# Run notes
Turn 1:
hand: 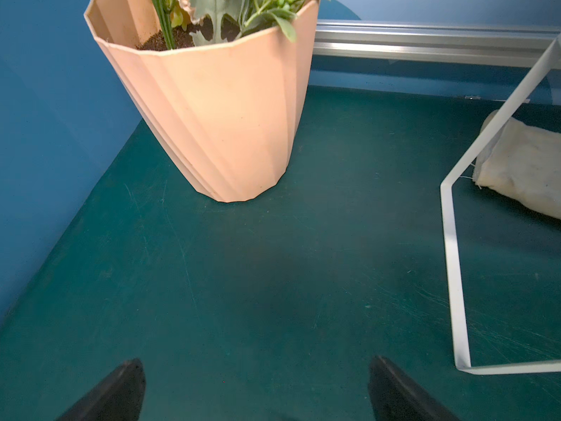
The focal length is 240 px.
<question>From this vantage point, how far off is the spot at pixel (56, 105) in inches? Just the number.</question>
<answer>10.4</answer>
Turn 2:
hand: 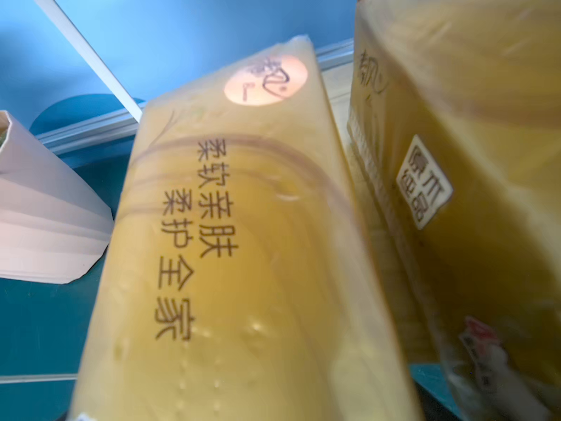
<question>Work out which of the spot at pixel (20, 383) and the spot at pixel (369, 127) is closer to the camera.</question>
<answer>spot at pixel (369, 127)</answer>
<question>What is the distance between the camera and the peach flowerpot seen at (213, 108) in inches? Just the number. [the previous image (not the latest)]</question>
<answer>6.9</answer>
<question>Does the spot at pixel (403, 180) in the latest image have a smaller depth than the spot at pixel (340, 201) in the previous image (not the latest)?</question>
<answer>Yep</answer>
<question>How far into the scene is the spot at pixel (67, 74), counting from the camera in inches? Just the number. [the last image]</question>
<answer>14.3</answer>
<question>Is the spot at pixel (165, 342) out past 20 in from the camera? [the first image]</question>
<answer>Nope</answer>
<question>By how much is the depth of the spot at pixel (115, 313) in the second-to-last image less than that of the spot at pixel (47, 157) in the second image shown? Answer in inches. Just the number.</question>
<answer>2.0</answer>
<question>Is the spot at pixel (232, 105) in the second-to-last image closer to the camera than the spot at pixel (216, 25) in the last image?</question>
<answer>Yep</answer>
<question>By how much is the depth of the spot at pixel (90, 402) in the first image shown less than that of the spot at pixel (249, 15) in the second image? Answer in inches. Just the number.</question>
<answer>10.4</answer>
